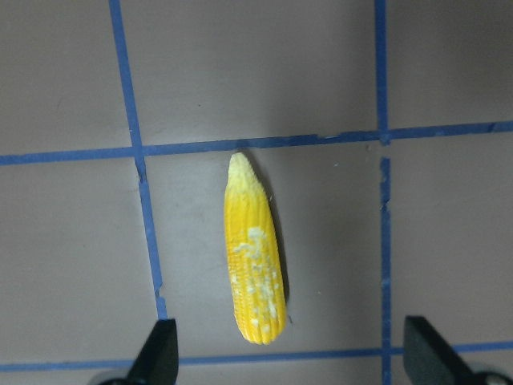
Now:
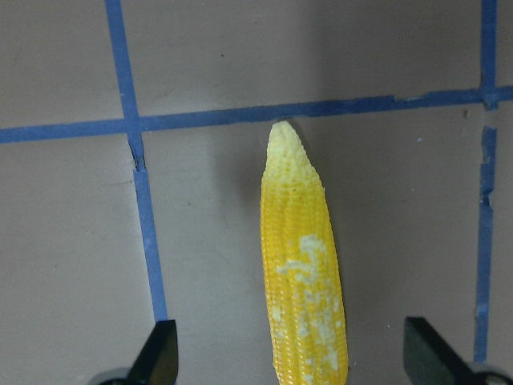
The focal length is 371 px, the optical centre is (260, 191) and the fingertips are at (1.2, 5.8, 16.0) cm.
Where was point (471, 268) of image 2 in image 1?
[377, 253]
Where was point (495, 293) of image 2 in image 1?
[395, 271]
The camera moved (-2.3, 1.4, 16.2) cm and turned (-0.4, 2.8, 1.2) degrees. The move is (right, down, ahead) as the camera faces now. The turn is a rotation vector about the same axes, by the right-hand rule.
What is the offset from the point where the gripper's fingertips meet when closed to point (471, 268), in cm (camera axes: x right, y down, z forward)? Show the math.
Match in image 1: (377, 253)
Lens distortion: small
Corrected for the turn = (377, 253) rotated by (0.4, -2.8, -1.2) degrees = (358, 247)
Shift in x = 358 - 471 = -113 px
Pixels from centre = 358 - 260 = 98 px
Depth = (focal length * move right - pixels from centre * move ahead) / shift = (371 * (-2.3) - 98 * 16.2) / (-113) = (-853.3 - 1587.6) / (-113) = -2440.9 / (-113) = 21.6 cm
Right of the camera = (x - centre x) * depth / focal length = (471 - 260) * 21.6 / 371 = 12.3 cm
Down from the camera = (y - centre y) * depth / focal length = (268 - 191) * 21.6 / 371 = 4.5 cm
From the fingertips = (right, down, depth) - fingertips = (12.3, 4.5, 21.6) - (1.2, 5.8, 16.0) = (11.1, -1.3, 5.6) cm
Is that point where the fingertips would close? no
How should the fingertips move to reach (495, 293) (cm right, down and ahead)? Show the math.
Match in image 1: (395, 271)
Lens distortion: small
Corrected for the turn = (395, 271) rotated by (0.4, -2.8, -1.2) degrees = (376, 264)
Shift in x = 376 - 495 = -119 px
Pixels from centre = 376 - 260 = 116 px
Depth = (focal length * move right - pixels from centre * move ahead) / shift = (371 * (-2.3) - 116 * 16.2) / (-119) = (-853.3 - 1879.2) / (-119) = -2732.5 / (-119) = 23.0 cm
Right of the camera = (x - centre x) * depth / focal length = (495 - 260) * 23.0 / 371 = 14.6 cm
Down from the camera = (y - centre y) * depth / focal length = (293 - 191) * 23.0 / 371 = 6.3 cm
From the fingertips = (right, down, depth) - fingertips = (14.6, 6.3, 23.0) - (1.2, 5.8, 16.0) = (13.4, 0.5, 7.0) cm
Is that point where the fingertips would close? no
